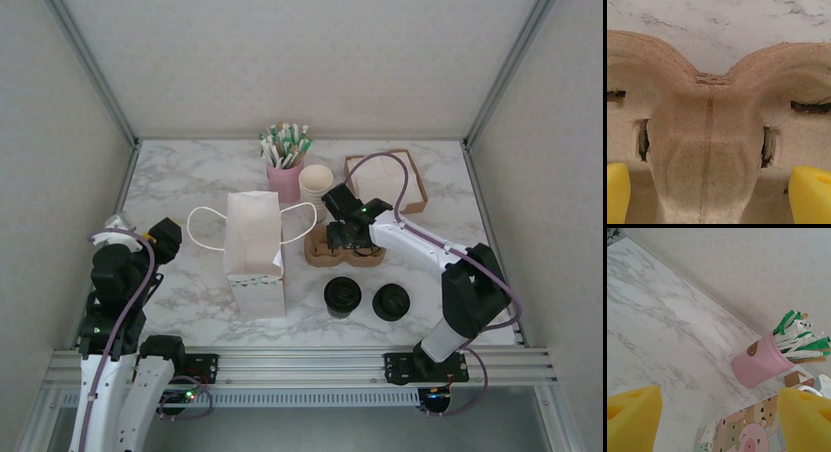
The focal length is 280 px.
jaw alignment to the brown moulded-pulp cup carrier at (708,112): Left: 0 mm; up: 13 mm
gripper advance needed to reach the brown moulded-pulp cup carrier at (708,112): 19 mm
